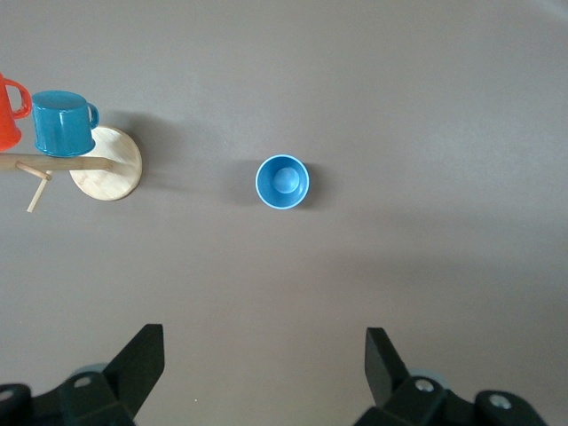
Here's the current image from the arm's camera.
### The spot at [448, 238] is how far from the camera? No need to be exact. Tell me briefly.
The range from the camera to the spot at [448, 238] is 60 cm.

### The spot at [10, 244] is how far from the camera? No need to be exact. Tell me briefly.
The range from the camera to the spot at [10, 244] is 64 cm.

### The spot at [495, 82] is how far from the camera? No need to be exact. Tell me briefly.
The range from the camera to the spot at [495, 82] is 56 cm.

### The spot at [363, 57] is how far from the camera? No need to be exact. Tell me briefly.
The range from the camera to the spot at [363, 57] is 57 cm.

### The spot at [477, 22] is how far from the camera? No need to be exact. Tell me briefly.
The range from the camera to the spot at [477, 22] is 55 cm.

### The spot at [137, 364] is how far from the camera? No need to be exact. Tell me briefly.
The range from the camera to the spot at [137, 364] is 12 cm.

